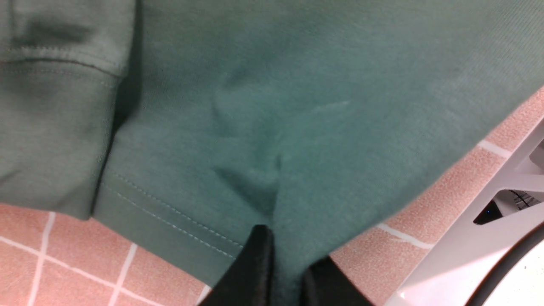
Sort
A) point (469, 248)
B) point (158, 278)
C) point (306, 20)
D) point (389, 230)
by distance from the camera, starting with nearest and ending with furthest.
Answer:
point (306, 20)
point (389, 230)
point (158, 278)
point (469, 248)

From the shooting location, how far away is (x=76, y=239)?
6.92 inches

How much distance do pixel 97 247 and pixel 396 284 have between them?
0.136 m

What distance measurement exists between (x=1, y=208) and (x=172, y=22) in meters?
0.115

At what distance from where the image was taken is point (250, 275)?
8.5 cm

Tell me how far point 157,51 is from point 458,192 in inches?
5.04

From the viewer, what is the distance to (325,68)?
0.136 metres

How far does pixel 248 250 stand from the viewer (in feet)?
0.318

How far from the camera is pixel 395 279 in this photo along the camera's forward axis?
0.169 metres

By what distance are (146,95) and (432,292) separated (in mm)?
175

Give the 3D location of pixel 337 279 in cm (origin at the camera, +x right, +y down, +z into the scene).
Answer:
(1.4, 2.6, 8.4)

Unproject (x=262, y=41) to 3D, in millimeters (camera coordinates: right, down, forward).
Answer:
(-4, -42, 138)

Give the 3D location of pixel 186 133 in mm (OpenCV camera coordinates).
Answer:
(-34, -9, 148)

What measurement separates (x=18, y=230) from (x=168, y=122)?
0.093 metres

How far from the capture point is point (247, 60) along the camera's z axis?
0.461ft

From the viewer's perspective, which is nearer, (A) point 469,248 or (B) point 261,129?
(B) point 261,129

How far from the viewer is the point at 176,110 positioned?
0.149 m

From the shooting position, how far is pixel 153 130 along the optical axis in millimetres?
151

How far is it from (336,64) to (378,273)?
0.305 ft

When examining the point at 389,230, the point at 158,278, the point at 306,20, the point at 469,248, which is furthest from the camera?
the point at 469,248

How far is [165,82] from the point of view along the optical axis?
0.483ft

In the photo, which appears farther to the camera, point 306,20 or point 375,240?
point 375,240
